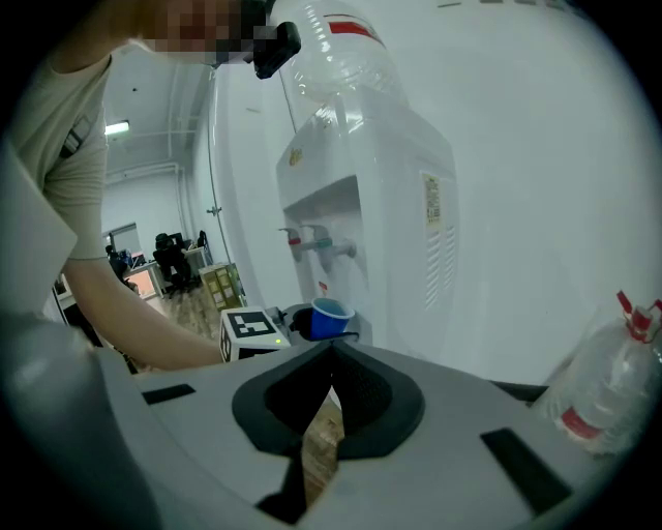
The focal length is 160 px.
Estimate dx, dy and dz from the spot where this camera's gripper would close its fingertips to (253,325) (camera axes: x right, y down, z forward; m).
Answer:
(-0.097, 0.029, 0.083)

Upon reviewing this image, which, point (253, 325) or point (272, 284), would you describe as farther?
point (272, 284)

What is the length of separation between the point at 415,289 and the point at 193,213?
4328mm

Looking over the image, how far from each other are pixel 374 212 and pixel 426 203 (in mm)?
94

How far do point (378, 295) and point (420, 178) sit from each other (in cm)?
14.9

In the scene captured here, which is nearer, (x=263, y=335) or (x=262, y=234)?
(x=263, y=335)

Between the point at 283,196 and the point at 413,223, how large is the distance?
0.837ft

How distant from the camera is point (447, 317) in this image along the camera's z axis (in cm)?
29.6

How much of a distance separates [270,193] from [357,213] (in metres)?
0.725

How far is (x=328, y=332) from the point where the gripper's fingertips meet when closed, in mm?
139

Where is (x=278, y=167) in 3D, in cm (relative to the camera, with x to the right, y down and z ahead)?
(-11.0, -20.3, 28.8)

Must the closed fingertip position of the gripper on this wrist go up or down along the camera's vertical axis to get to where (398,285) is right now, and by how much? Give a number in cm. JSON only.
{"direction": "up", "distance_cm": 3.0}

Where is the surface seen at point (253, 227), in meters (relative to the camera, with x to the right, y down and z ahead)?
(-0.379, -0.181, 0.711)

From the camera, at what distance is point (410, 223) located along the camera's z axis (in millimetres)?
160

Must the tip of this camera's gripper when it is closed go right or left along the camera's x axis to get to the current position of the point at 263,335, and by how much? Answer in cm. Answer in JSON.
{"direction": "left", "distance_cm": 7.9}

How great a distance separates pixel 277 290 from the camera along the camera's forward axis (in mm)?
824

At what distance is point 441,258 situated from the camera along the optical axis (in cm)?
22.1

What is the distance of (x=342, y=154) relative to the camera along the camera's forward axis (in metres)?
0.141

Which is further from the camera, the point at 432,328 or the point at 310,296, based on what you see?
the point at 310,296

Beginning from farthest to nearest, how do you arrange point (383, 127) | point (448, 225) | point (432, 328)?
point (432, 328)
point (448, 225)
point (383, 127)

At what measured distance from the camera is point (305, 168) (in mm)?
203

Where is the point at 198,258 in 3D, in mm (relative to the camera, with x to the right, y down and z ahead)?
(-2929, -128, 2831)

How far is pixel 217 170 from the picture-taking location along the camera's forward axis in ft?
1.841

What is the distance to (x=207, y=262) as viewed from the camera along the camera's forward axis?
288.7 centimetres

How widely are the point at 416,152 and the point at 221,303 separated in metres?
1.962

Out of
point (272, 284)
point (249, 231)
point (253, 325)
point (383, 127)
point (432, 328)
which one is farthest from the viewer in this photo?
point (272, 284)

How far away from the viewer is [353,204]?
192 millimetres
